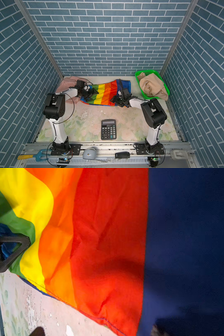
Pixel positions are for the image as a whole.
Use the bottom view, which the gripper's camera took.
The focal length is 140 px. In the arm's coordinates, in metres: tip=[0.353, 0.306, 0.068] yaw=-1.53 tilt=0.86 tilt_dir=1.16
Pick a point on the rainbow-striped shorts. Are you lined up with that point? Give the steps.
Rainbow-striped shorts: at (86, 208)
Spot straight below the gripper: (123, 310)
Error right in the image ≈ -0.037 m
Error up in the image ≈ 0.081 m
Image right, in the arm's axes = (cos(yaw), sin(yaw)) = (cos(-1.53), sin(-1.53)) = (0.041, -0.999)
Image up, in the arm's axes = (-sin(yaw), cos(yaw)) = (0.999, 0.041)
Move = error right × image right + error up × image up = -0.037 × (0.041, -0.999) + 0.081 × (0.999, 0.041) = (0.079, 0.040) m
New position = tip + move = (0.353, 0.306) + (0.079, 0.040) = (0.432, 0.346) m
Distance to move = √(0.079² + 0.040²) = 0.089 m
Lined up (within 0.02 m)? 0.089 ≥ 0.02, so no
